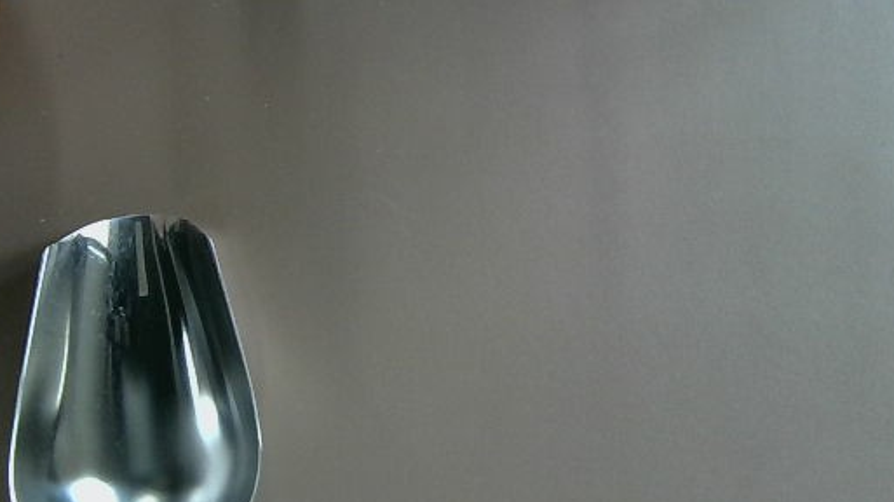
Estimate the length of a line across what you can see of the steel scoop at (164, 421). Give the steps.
Actual size ≈ 9.5 cm
Opposite edges: (18, 402), (258, 434)
Size in pixels = √((258 − 18)² + (434 − 402)²) = 242 px
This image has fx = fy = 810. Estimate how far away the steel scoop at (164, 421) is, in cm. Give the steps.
Depth = focal length × actual size / size in pixels = 810 × 9.5 / 242 = 31.8 cm
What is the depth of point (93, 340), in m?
0.329
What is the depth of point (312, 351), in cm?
35.5
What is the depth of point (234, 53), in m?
0.356
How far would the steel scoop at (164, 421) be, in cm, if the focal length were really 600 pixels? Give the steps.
Depth = focal length × actual size / size in pixels = 600 × 9.5 / 242 = 23.6 cm
